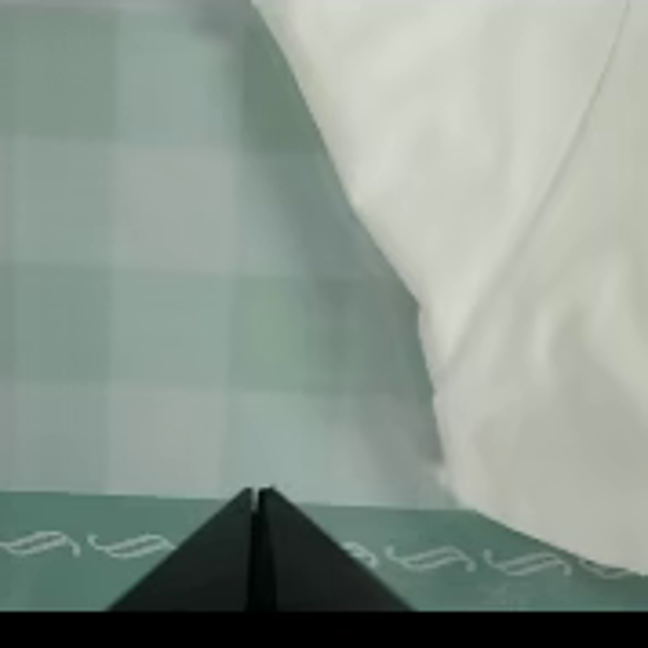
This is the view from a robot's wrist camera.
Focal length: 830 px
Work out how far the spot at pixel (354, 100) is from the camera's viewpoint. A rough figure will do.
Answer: around 28 centimeters
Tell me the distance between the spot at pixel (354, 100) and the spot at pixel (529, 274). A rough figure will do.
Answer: around 8 centimeters
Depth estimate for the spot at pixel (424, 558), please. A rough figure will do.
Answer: around 32 centimeters
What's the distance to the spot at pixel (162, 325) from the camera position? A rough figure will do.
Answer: around 29 centimeters
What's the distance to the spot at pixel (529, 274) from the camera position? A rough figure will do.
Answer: around 30 centimeters
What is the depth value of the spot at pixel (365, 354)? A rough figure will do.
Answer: around 30 centimeters
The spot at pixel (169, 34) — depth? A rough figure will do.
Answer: around 28 centimeters
